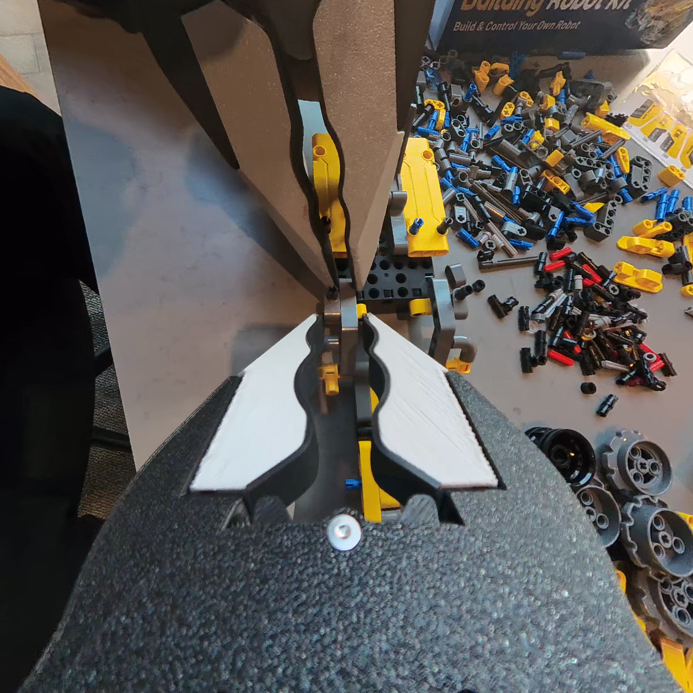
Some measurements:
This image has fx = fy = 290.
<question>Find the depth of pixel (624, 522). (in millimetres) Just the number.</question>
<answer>154</answer>
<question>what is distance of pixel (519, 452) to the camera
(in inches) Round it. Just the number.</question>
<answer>3</answer>
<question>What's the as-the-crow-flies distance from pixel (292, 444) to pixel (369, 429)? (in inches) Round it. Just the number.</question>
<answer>3</answer>
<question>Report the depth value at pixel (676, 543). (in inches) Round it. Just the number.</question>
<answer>6</answer>
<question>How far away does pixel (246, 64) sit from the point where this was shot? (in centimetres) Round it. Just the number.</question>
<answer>9</answer>
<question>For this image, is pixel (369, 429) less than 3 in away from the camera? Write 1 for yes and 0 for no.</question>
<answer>0</answer>
